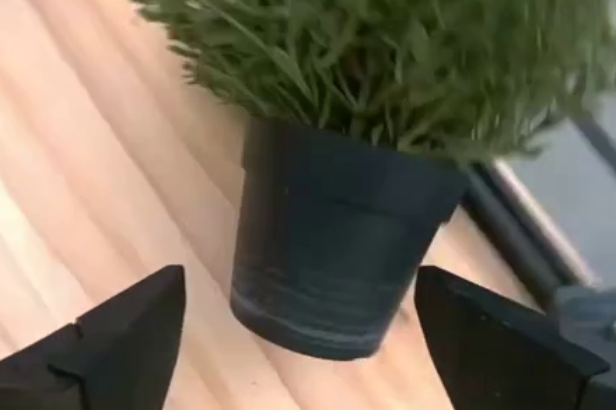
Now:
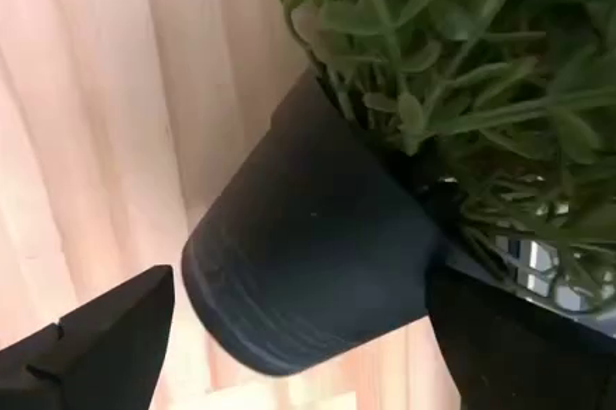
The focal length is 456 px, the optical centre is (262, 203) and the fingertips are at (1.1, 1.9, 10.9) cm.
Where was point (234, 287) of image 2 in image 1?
[269, 286]
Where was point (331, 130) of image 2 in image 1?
[279, 130]
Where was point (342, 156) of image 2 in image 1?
[296, 139]
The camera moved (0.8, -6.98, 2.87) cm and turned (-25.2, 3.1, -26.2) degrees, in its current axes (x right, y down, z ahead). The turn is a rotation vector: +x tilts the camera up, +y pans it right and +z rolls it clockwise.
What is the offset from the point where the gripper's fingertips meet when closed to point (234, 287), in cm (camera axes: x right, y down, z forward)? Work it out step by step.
Same point in image 1: (269, 286)
Lens distortion: small
Corrected for the turn = (269, 286) rotated by (25.2, -3.1, 26.2) degrees = (253, 78)
Disparity in y = 78 - 287 = -209 px
Pixels from centre = 78 - 203 = -125 px
Depth = (focal length * move down - pixels from centre * move ahead) / disparity = (456 * (-6.98) - (-125) * 2.87) / (-209) = (-3182.88 - (-358.75)) / (-209) = -2824.13 / (-209) = 13.5 cm
Right of the camera = (x - centre x) * depth / focal length = (234 - 262) * 13.5 / 456 = -0.8 cm
Down from the camera = (y - centre y) * depth / focal length = (287 - 203) * 13.5 / 456 = 2.5 cm
Offset = (right, down, depth) - fingertips = (-0.8, 2.5, 13.5) - (1.1, 1.9, 10.9) = (-1.9, 0.6, 2.6) cm
Would the fingertips close on that exact spot? no
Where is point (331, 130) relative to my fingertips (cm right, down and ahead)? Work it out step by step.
Same point in image 1: (279, 130)
Lens distortion: small
Corrected for the turn = (279, 130) rotated by (25.2, -3.1, 26.2) degrees = (343, -86)
Disparity in y = -86 - 130 = -216 px
Pixels from centre = -86 - 203 = -289 px
Depth = (focal length * move down - pixels from centre * move ahead) / disparity = (456 * (-6.98) - (-289) * 2.87) / (-216) = (-3182.88 - (-829.43)) / (-216) = -2353.45 / (-216) = 10.9 cm
Right of the camera = (x - centre x) * depth / focal length = (331 - 262) * 10.9 / 456 = 1.6 cm
Down from the camera = (y - centre y) * depth / focal length = (130 - 203) * 10.9 / 456 = -1.7 cm
Offset = (right, down, depth) - fingertips = (1.6, -1.7, 10.9) - (1.1, 1.9, 10.9) = (0.5, -3.6, 0.0) cm
Would the fingertips close on that exact spot? no
